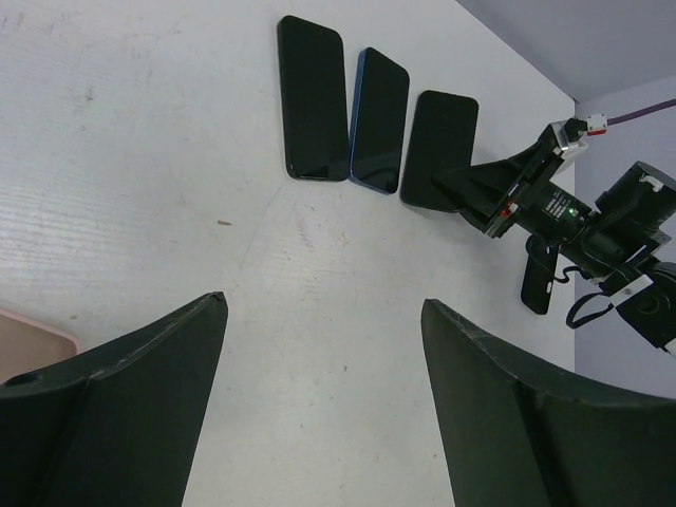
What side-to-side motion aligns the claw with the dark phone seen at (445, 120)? right by 13.5 centimetres
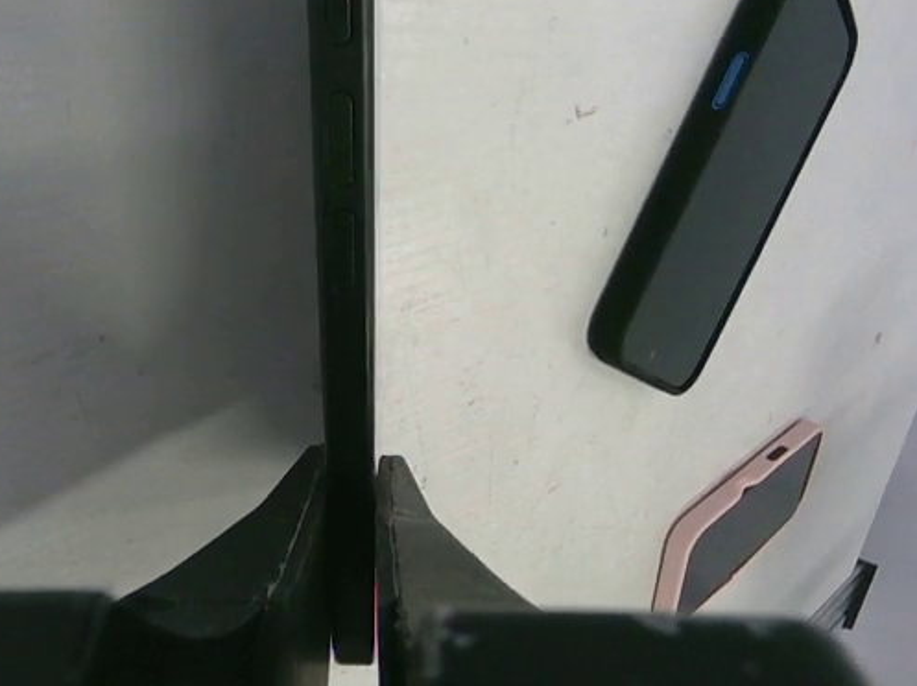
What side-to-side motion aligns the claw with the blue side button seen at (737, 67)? right by 11.7 centimetres
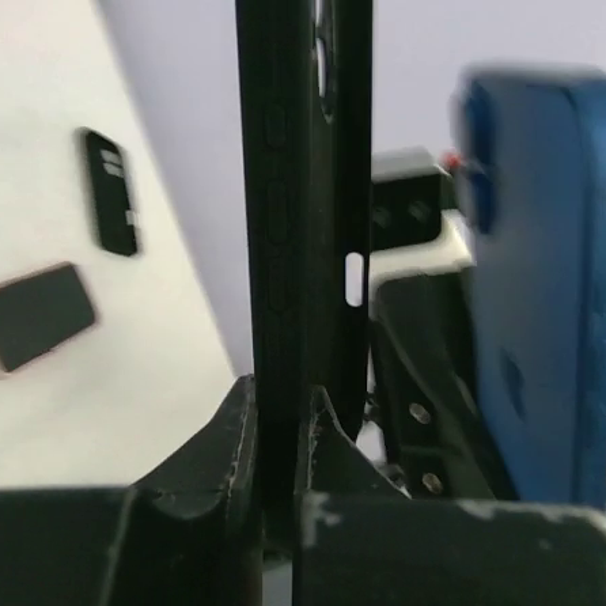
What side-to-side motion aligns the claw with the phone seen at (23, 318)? left by 24.4 centimetres
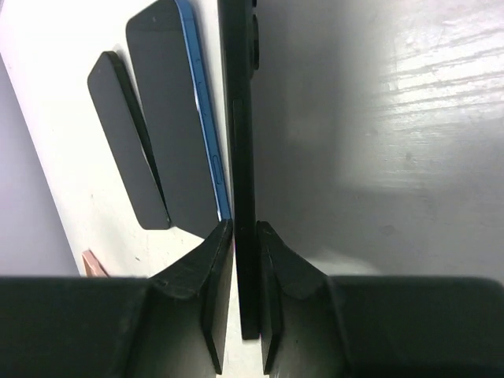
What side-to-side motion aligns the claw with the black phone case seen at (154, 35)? left by 5.3 centimetres
